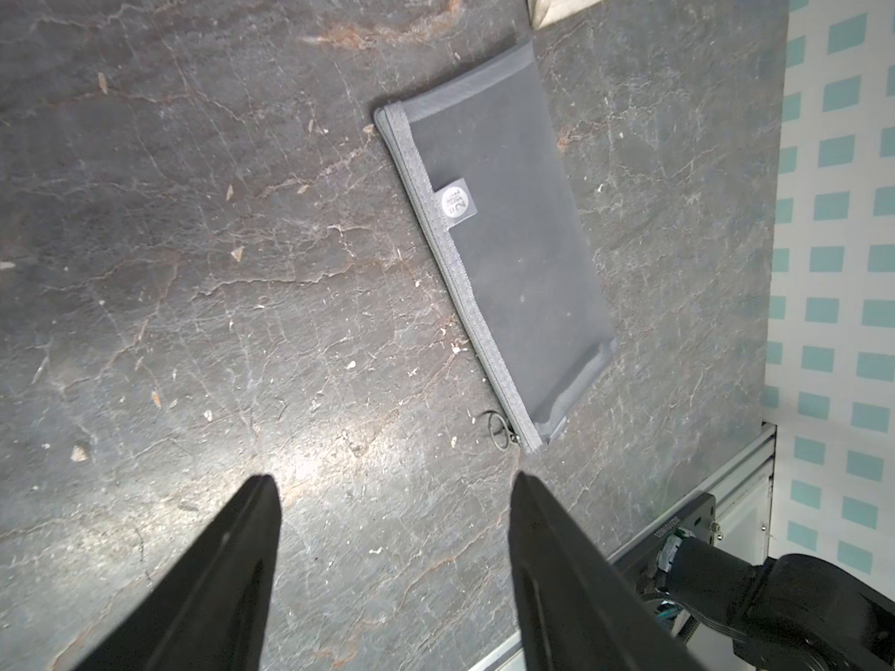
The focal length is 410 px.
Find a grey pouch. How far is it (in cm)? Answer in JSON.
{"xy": [469, 138], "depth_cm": 23.9}
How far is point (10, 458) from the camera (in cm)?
14.6
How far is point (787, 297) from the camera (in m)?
0.543
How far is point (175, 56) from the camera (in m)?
0.162
